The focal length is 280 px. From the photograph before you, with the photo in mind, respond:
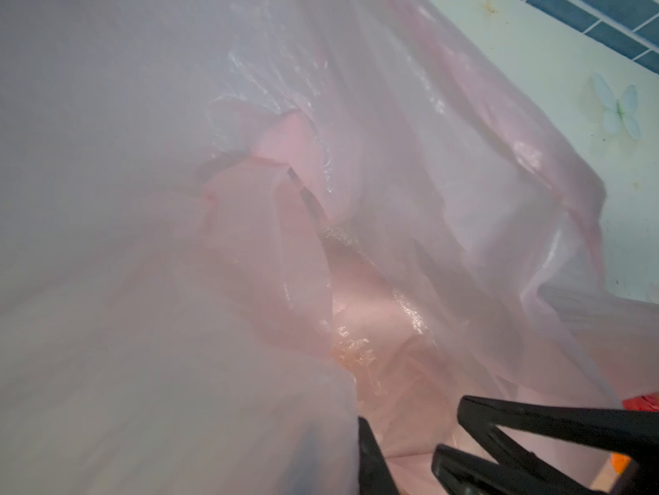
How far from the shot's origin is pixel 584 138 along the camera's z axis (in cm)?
37.9

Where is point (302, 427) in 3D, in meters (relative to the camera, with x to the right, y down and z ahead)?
(-0.019, 0.119, 0.189)

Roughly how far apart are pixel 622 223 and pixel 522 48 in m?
0.266

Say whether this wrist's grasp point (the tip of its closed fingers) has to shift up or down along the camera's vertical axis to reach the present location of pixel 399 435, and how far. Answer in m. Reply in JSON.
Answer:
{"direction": "down", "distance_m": 0.097}

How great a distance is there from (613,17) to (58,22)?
0.642 m

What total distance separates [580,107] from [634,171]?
13.7 centimetres

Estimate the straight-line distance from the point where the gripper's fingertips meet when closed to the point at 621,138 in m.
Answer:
0.574

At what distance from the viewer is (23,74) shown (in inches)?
7.42

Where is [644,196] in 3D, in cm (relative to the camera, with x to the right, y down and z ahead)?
(47.6, -7.1, 41.3)

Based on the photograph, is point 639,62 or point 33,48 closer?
point 33,48

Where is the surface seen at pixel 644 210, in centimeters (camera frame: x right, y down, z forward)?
(47.2, -5.1, 40.8)

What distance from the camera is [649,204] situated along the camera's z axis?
414 millimetres

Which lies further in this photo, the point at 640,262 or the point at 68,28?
the point at 640,262

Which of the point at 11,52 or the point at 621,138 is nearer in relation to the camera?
the point at 11,52

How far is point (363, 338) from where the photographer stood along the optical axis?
0.233 m

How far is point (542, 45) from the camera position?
14.67 inches

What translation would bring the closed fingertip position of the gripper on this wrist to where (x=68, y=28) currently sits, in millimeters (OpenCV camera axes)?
(-174, -194, 109)

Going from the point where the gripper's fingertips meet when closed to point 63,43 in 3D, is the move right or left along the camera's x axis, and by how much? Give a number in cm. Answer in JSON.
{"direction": "left", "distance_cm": 17.7}

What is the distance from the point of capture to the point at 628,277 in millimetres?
373

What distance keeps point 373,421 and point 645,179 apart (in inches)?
21.22

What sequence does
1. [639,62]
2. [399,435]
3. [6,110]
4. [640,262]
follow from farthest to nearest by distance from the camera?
[639,62] > [640,262] > [399,435] > [6,110]

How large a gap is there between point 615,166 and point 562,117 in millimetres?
120

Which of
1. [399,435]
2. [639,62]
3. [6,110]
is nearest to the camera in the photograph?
[6,110]

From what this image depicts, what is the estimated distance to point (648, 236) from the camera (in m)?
0.403

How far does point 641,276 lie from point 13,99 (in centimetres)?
68.7

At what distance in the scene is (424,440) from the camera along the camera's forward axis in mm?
235

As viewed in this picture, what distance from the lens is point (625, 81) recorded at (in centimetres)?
43.2
